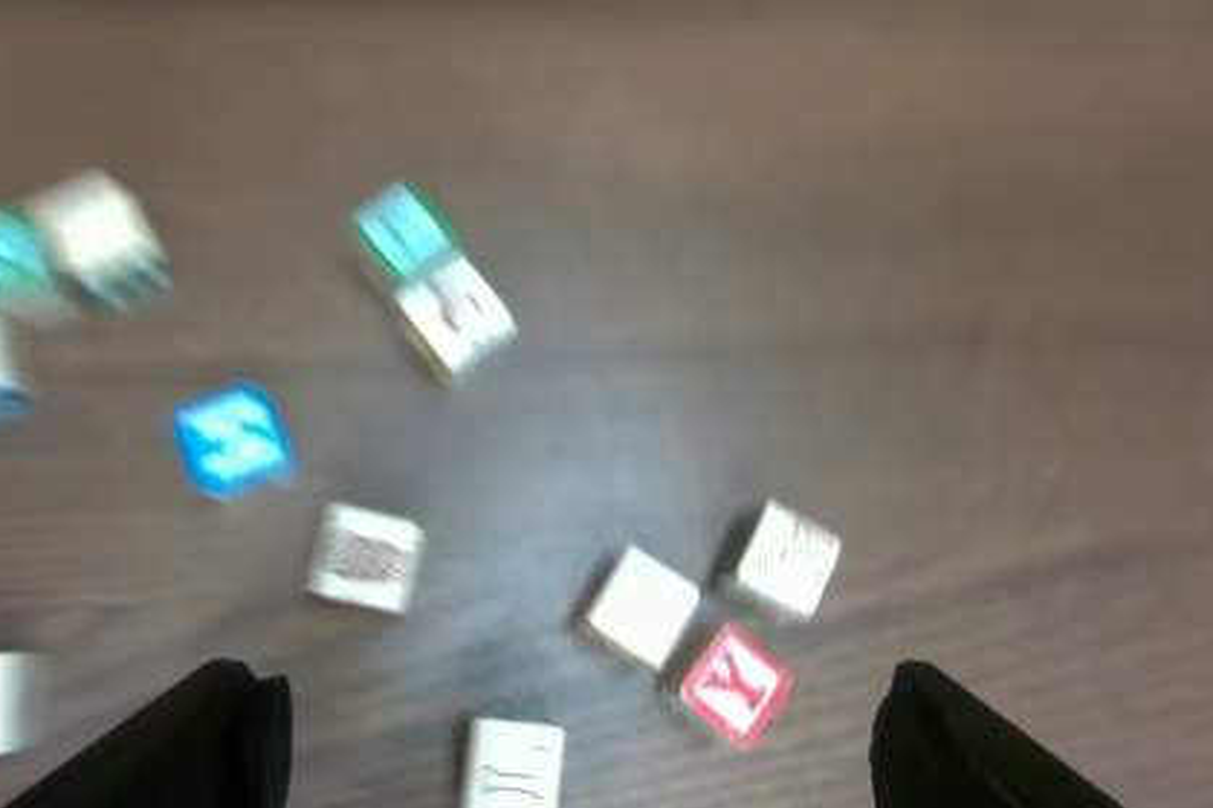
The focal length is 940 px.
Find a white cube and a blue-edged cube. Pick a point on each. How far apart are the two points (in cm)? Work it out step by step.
White cube: at (516, 751), depth ≈ 30.9 cm
Blue-edged cube: at (233, 435), depth ≈ 32.3 cm
Gap in the image plane ≈ 14.2 cm
Depth gap = 32.3 - 30.9 = 1.4 cm
Straight-line distance = √(gap in the image plane² + depth gap²) = √(14.2² + 1.4²) = 14.3 cm
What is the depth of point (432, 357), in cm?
35.4
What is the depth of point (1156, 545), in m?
0.39
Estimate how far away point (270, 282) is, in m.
0.37
